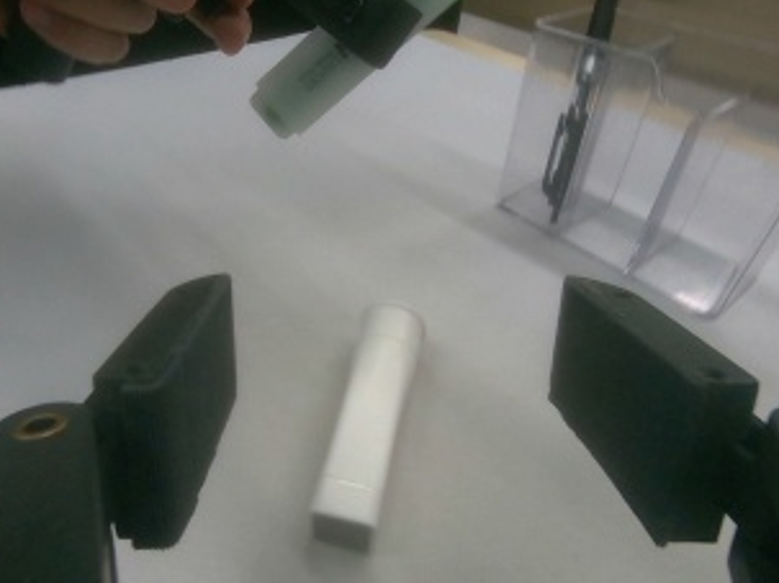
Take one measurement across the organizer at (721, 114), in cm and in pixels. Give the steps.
Real span ≈ 12.0 cm
Edge pixels: (657, 288), (713, 35)
Span in the image = sqrt((713 - 657)^2 + (288 - 35)^2) = 259 px
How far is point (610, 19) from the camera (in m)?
0.280
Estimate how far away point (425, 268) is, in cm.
27.7
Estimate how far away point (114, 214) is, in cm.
30.2
